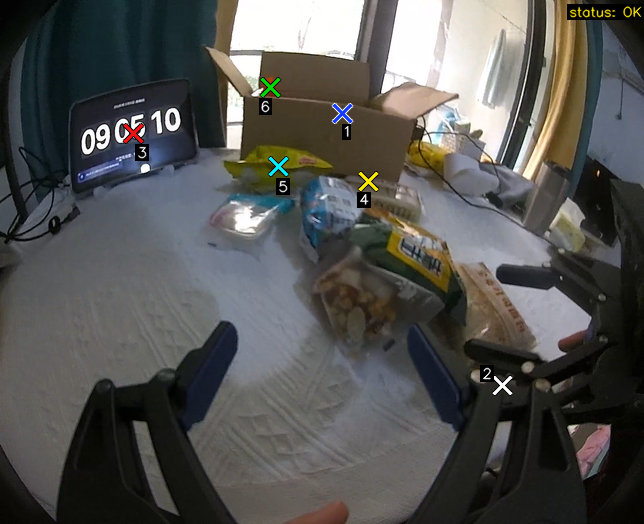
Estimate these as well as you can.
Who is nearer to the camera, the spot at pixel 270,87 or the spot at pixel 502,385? spot at pixel 502,385
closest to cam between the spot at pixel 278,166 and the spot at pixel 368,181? spot at pixel 278,166
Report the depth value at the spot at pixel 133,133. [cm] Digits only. 28.7
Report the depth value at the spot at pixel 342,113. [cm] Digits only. 31.0
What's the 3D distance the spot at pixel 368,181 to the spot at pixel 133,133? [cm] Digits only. 40.4
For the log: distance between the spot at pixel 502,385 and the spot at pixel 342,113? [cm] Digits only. 36.0
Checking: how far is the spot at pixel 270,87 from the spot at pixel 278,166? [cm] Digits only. 17.9
